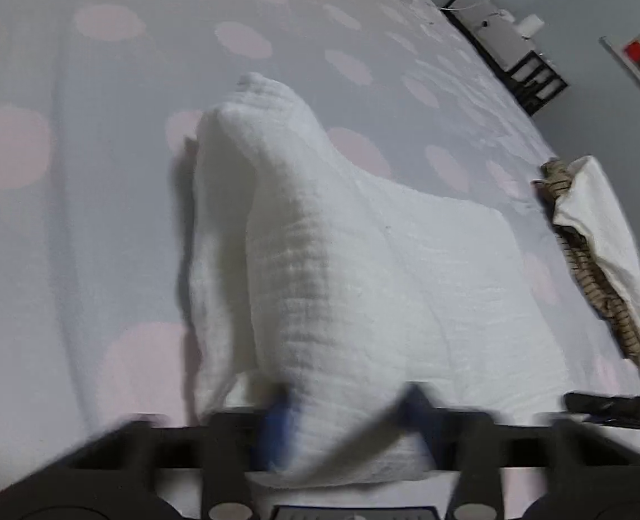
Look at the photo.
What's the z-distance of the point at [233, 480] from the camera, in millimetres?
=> Roughly 70mm
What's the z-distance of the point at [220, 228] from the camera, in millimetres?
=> Roughly 205mm
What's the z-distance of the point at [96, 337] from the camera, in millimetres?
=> Roughly 173mm
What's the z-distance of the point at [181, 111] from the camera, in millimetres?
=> Roughly 283mm
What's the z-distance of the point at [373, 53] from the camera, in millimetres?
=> Roughly 555mm
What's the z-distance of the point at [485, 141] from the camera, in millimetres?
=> Roughly 615mm
